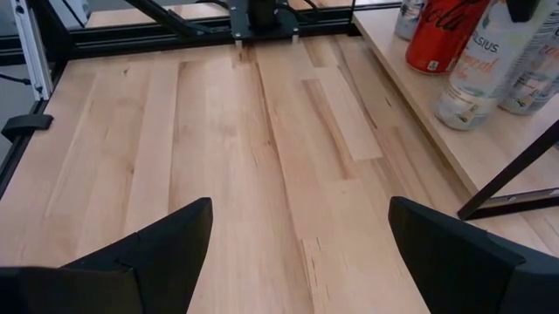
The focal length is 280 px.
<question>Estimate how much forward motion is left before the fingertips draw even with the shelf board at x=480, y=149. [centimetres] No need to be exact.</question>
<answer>Something like 21 cm.</answer>
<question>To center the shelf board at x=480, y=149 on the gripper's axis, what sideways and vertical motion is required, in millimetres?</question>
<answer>It's 221 mm right and 47 mm down in the gripper's frame.</answer>
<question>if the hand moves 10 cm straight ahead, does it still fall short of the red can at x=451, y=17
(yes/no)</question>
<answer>Yes.</answer>
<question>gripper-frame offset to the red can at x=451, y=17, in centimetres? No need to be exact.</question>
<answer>In the tool frame, the offset from the fingertips to the red can at x=451, y=17 is 20 cm right, 10 cm up and 28 cm forward.</answer>
